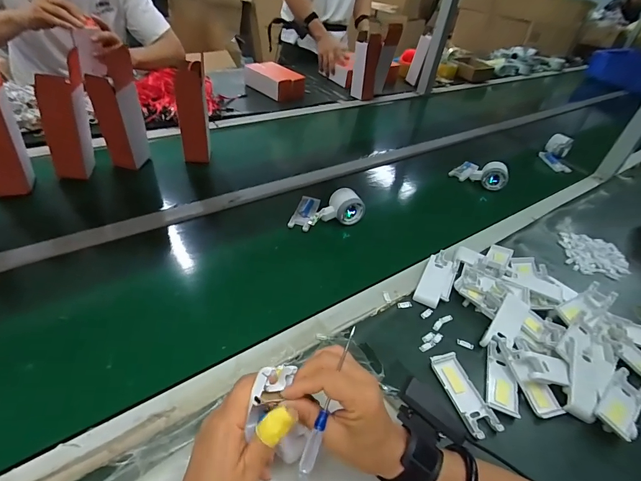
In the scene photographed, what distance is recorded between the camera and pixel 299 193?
2.531 ft

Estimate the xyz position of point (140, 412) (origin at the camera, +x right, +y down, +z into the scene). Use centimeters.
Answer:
(-20.1, 19.2, 38.8)

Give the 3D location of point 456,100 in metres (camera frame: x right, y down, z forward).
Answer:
(0.607, -0.626, 1.556)

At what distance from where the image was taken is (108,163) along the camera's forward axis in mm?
753

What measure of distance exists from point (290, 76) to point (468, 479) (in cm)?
115.4

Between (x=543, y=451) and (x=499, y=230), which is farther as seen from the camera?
(x=499, y=230)

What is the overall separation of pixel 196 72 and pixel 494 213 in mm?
702

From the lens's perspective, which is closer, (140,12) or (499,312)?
(499,312)

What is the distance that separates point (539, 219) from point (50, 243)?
0.913 metres

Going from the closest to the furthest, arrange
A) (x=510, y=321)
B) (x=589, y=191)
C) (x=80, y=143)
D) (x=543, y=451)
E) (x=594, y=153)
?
(x=543, y=451), (x=510, y=321), (x=80, y=143), (x=589, y=191), (x=594, y=153)

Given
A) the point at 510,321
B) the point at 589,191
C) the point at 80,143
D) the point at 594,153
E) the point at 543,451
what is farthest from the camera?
the point at 594,153

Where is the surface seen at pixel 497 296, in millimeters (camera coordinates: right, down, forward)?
(276, 87, 541)

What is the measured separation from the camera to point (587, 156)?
1.024m

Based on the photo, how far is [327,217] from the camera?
67.6 cm

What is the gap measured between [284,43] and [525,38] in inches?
64.23

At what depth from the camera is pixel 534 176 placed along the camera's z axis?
1.000 m

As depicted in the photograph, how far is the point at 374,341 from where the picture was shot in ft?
1.636

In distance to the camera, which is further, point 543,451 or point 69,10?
point 69,10

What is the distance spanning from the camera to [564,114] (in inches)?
52.10

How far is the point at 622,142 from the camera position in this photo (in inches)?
35.43

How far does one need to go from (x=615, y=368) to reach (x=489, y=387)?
0.187m

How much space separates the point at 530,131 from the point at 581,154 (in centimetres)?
17.0

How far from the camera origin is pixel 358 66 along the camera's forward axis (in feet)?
3.855
